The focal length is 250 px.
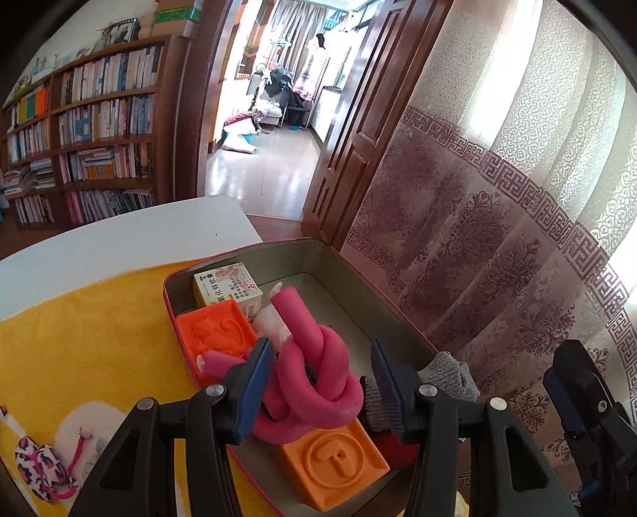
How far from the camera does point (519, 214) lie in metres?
0.273

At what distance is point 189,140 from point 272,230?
78.8cm

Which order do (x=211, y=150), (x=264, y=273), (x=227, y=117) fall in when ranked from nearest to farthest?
(x=264, y=273) → (x=211, y=150) → (x=227, y=117)

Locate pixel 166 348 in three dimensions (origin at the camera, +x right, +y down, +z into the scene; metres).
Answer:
(-0.143, 0.063, 0.186)

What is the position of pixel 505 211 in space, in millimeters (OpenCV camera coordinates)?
(283, -106, 290)

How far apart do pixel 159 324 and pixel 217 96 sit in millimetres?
2382

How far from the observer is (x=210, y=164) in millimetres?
2026

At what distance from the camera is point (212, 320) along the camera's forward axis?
0.543ft

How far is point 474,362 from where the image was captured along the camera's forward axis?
30.5 centimetres

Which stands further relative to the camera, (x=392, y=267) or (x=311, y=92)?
(x=311, y=92)

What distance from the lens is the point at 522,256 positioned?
0.273 m

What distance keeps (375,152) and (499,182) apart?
2.025ft

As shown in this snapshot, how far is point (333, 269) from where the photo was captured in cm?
27.1

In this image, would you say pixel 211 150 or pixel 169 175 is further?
pixel 211 150

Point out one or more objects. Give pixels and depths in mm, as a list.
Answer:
- grey sock (445,376): 144 mm
- white table (119,235): 261 mm
- patterned curtain (497,259): 297 mm
- small medicine box (229,286): 198 mm
- orange cube (334,465): 116 mm
- open red tin (247,250): 228 mm

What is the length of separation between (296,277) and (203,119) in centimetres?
127.2

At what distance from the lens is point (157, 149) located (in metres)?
0.850

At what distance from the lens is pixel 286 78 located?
10.142ft
